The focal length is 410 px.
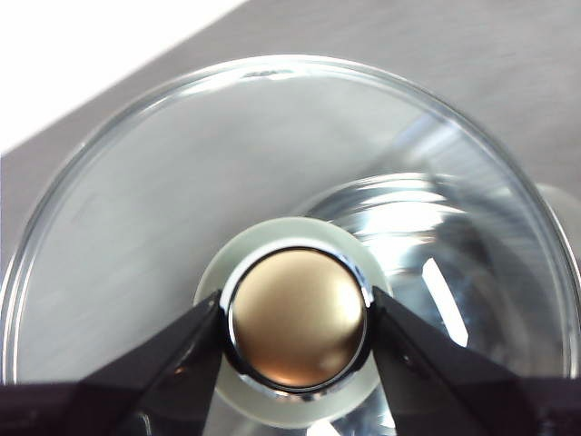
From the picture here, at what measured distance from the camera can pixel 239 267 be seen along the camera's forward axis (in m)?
0.114

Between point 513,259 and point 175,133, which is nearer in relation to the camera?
point 513,259

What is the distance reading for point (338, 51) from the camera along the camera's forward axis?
0.534 meters

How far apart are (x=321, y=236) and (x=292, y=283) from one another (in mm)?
20

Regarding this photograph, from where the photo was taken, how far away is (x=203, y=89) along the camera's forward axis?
17.5cm

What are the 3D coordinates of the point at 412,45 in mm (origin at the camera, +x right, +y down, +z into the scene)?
(146, -220, 527)

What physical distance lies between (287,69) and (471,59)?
416mm

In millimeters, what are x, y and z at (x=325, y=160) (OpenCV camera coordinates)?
(33, -68, 480)

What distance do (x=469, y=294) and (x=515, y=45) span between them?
1.449 ft

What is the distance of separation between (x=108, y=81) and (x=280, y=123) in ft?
0.752

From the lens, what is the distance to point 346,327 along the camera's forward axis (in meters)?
0.107

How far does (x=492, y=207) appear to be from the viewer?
19.4 centimetres

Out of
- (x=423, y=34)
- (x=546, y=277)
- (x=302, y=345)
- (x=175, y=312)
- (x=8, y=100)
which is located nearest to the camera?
(x=302, y=345)

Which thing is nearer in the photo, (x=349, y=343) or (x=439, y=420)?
(x=439, y=420)

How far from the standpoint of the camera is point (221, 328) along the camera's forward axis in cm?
11.3

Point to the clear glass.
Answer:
(164, 209)

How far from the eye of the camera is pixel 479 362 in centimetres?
8.4

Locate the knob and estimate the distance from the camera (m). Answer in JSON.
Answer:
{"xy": [295, 328], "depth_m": 0.107}

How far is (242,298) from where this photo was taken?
0.109m
